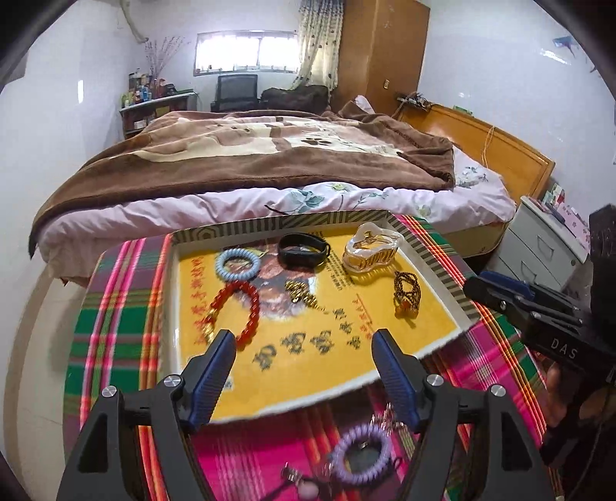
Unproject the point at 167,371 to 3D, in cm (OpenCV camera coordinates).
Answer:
(-11.1, 8.2, 15.4)

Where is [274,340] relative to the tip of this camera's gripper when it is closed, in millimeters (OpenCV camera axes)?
(-29, 30, 82)

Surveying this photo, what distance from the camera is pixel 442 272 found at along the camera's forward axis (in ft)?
0.887

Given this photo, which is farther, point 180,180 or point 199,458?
point 180,180

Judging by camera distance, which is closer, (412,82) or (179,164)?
(179,164)

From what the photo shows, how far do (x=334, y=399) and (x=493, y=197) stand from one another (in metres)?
1.100

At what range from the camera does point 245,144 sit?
782mm

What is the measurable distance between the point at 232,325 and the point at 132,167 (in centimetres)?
64.4

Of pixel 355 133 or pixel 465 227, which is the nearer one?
pixel 465 227

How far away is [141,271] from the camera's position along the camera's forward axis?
0.254m

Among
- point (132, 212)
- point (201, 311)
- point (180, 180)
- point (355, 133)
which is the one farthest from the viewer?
point (355, 133)

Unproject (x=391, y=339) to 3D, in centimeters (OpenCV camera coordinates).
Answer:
(4.0, 3.3, 10.3)

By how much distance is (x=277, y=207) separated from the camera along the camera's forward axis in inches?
20.00

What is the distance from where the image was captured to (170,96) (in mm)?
1458

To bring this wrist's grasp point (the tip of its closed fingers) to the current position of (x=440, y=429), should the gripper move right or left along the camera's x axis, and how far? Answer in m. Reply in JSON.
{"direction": "right", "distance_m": 0.041}

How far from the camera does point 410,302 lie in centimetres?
25.5

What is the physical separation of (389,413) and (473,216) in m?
0.841

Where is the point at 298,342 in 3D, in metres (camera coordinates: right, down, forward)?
(-0.006, 0.067, 0.213)

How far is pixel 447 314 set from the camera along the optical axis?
0.258 metres

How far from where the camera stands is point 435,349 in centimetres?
18.7

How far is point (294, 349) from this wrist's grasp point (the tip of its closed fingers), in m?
0.087

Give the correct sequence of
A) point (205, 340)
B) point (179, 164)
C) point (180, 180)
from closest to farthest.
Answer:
point (205, 340) → point (180, 180) → point (179, 164)

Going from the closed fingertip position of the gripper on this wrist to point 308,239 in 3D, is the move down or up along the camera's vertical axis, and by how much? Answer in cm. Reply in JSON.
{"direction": "up", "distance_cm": 7.4}

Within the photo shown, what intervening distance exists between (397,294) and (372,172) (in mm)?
630

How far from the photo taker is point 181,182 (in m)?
0.502

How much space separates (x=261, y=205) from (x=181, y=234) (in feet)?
0.844

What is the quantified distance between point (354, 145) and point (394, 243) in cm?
91.7
